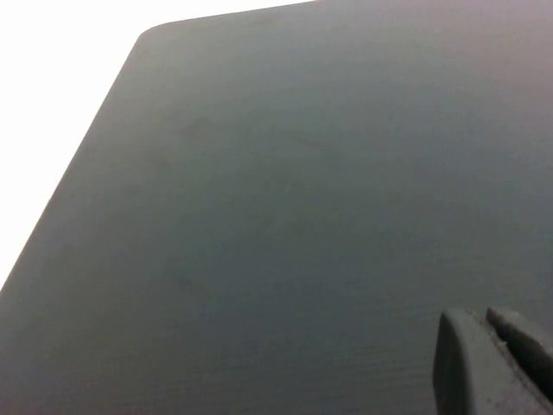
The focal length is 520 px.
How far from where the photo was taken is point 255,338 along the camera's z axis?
0.225 metres

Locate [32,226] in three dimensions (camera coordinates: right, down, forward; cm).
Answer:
(-15.2, 0.8, 32.8)

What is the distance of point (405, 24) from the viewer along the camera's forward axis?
506mm

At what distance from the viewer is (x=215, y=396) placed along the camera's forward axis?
8.09 inches

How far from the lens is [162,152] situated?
1.218ft

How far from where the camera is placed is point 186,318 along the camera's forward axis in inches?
9.48

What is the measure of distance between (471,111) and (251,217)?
0.170m

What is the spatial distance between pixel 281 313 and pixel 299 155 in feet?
0.448

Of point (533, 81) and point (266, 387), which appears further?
point (533, 81)

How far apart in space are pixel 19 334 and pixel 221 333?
99 mm

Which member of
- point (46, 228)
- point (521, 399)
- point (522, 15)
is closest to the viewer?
point (521, 399)

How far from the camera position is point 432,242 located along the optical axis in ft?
0.841

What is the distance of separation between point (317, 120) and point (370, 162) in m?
0.071

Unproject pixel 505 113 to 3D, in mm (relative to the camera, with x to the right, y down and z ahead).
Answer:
(147, -65, 344)

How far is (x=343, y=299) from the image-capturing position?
0.772ft

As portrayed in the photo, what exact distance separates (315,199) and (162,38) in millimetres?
363

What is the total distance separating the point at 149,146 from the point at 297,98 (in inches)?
4.75

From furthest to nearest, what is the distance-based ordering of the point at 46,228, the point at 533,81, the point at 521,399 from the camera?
1. the point at 533,81
2. the point at 46,228
3. the point at 521,399

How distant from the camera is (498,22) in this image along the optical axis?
475mm

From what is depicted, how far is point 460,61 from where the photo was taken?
0.419m

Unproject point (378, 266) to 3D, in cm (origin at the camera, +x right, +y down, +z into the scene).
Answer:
(4.7, 2.5, 24.9)

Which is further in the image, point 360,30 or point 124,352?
point 360,30

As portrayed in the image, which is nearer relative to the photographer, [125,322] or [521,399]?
[521,399]
